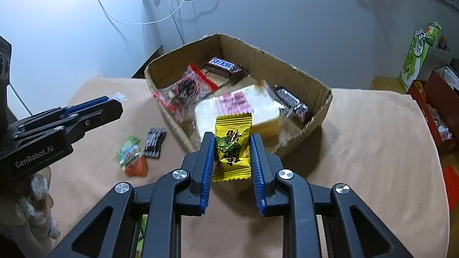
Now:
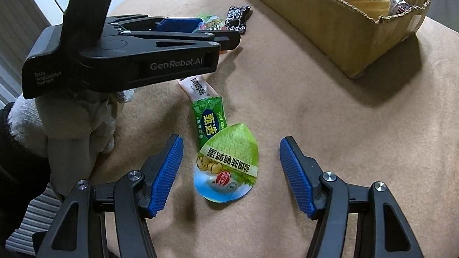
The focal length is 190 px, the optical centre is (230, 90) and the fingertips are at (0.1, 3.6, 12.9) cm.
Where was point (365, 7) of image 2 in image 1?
[255, 130]
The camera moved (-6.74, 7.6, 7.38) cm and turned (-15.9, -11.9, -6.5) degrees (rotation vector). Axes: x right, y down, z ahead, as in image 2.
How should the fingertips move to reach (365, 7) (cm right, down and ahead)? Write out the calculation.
Match in image 1: (255, 130)
Lens distortion: too large to triangulate
Depth by eye ~ 13.7 cm
Right of the camera ~ 13.2 cm
Down from the camera ~ -8.1 cm
From the fingertips = (right, down, depth) - fingertips = (13.2, -8.1, 13.7) - (0.1, 3.6, 12.9) = (13.1, -11.7, 0.8) cm
Between the fingers? no
